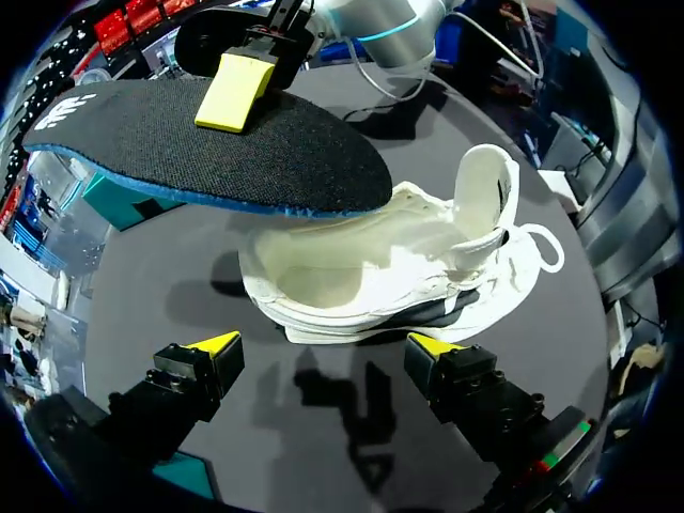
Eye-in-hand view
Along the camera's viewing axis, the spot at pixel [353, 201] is 90 millimeters out.
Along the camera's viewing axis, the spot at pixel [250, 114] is 82 millimeters out.
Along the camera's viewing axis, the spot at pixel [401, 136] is 350 millimeters out.
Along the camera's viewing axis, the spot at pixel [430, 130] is 355 millimeters out.
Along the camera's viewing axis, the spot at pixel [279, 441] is 164 millimeters out.
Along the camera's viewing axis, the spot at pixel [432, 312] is 146 millimeters out.
